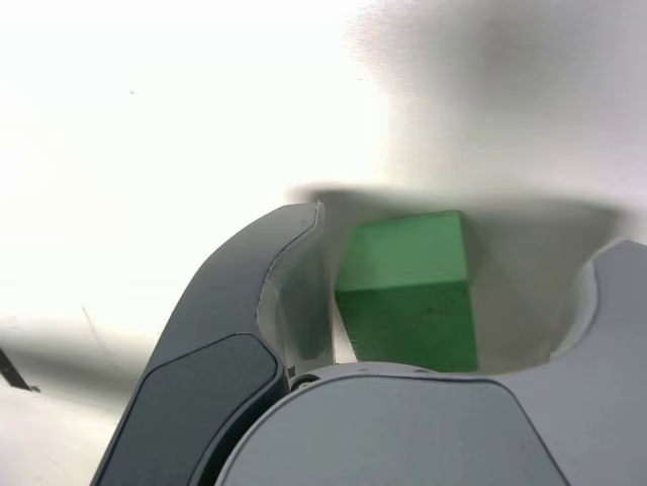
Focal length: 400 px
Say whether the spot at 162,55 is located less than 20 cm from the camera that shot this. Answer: Yes
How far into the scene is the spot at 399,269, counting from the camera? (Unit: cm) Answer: 12.1 cm
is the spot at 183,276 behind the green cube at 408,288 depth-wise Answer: Yes
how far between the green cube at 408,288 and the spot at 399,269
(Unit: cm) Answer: 0.8 cm
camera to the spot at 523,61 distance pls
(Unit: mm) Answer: 110 mm
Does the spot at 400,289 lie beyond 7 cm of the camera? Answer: Yes
